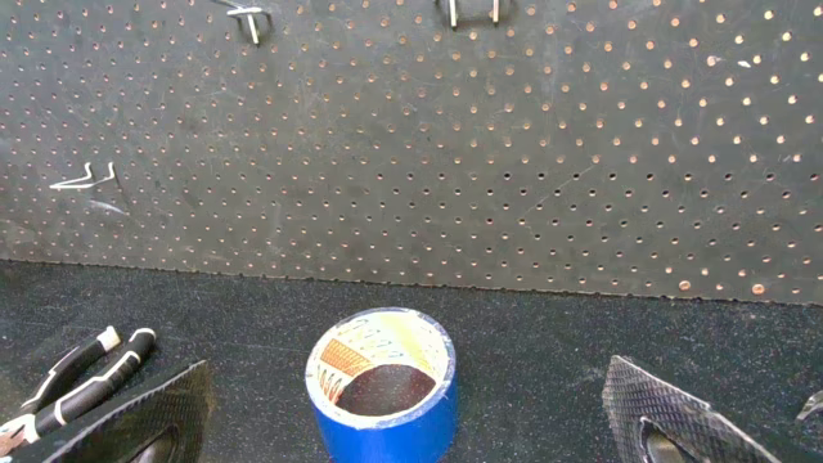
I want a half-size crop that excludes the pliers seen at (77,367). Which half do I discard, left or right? left
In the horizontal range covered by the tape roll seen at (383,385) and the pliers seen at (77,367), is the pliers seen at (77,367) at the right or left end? left
